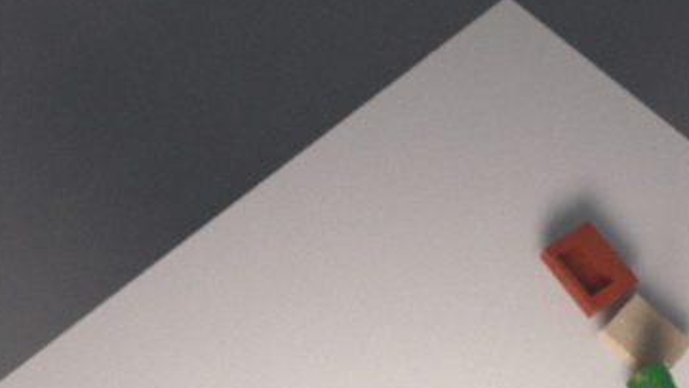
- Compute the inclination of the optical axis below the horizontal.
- 63 degrees.
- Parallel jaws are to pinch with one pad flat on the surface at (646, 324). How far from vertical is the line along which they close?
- 0 degrees.
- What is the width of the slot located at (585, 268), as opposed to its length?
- 42 mm.
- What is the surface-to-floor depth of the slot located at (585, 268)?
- 14 mm.
